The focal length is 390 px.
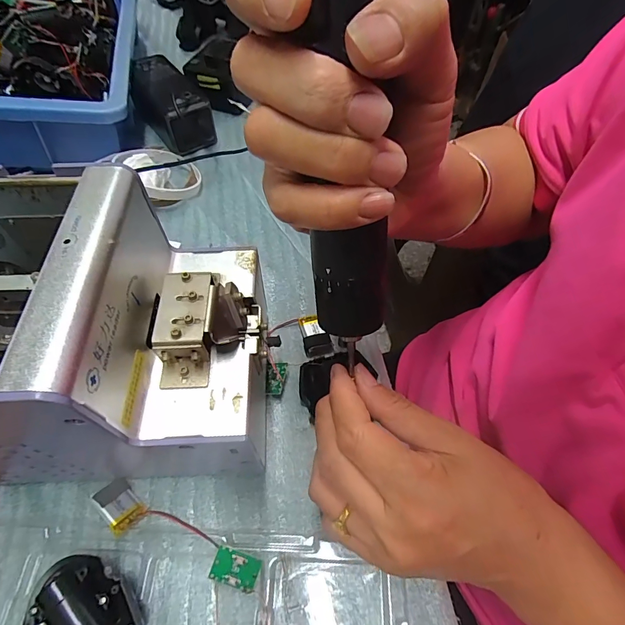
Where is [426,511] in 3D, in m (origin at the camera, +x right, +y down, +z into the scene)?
(0.047, 0.082, 0.160)

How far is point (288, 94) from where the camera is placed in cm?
12.6

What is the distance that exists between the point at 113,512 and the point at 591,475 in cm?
26.2

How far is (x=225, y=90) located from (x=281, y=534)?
456 millimetres

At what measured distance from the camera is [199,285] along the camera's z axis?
0.210m

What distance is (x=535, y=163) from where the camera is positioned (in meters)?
0.291

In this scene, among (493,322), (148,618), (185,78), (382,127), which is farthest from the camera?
(185,78)

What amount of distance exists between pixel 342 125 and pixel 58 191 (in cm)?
16.0

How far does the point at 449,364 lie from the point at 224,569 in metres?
0.253

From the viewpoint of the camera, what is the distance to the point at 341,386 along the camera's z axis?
0.675 ft

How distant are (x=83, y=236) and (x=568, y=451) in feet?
0.853

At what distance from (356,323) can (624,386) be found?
0.124 meters

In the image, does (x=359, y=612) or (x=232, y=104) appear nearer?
(x=359, y=612)

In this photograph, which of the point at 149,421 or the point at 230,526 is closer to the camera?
the point at 149,421

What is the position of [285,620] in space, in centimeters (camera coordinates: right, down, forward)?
(-1.5, 16.9, 21.2)

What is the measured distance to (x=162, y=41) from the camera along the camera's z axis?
580 mm

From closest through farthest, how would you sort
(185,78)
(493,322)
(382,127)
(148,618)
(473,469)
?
(382,127) → (473,469) → (148,618) → (493,322) → (185,78)

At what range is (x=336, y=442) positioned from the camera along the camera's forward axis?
19.2 cm

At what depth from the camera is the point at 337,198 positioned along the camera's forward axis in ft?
0.472

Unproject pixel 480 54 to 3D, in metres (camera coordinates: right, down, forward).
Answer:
(0.638, -0.978, 1.465)

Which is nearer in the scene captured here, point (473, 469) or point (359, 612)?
point (473, 469)

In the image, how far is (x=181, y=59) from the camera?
0.559 m

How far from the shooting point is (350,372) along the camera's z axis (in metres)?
0.214
